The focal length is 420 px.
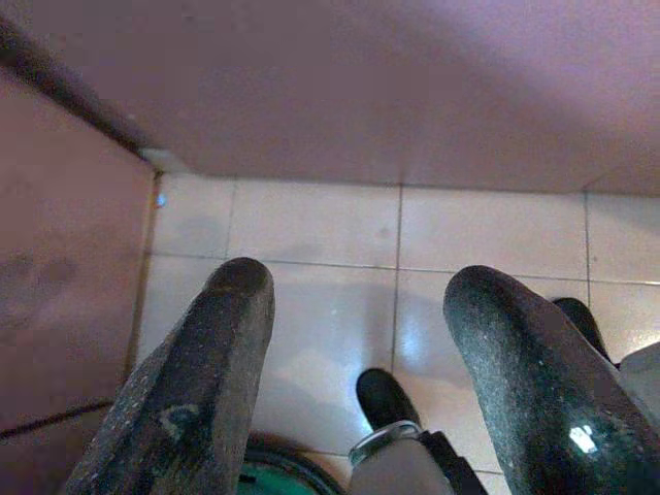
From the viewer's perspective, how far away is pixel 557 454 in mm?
60

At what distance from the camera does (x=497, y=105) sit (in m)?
0.391

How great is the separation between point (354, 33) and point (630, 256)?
0.555m

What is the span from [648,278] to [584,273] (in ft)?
0.291

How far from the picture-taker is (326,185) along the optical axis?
692 mm

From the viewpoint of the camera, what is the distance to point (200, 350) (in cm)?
6.5

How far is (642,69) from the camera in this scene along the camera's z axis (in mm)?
323

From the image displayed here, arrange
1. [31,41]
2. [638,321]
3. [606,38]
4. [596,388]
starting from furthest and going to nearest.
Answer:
[638,321]
[31,41]
[606,38]
[596,388]

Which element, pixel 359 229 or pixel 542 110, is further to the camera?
pixel 359 229

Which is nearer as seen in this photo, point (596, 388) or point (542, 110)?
point (596, 388)

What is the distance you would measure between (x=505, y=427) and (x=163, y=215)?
735mm

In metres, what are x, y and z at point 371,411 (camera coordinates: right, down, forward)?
(0.063, 0.247, 0.621)

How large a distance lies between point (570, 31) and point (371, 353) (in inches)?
19.27

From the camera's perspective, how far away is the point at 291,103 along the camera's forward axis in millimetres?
423

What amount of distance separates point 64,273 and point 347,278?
1.258 ft

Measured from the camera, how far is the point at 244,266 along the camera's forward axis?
0.312ft

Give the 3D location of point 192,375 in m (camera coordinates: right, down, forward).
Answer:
(-0.020, 0.019, 0.061)

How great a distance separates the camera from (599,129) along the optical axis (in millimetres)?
421

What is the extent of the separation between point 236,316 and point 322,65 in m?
0.324

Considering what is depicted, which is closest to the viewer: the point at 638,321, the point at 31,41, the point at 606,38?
the point at 606,38

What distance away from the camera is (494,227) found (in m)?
0.646

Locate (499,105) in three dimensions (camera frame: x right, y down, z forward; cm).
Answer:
(16.0, -13.3, 39.0)

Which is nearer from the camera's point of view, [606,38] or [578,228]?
[606,38]
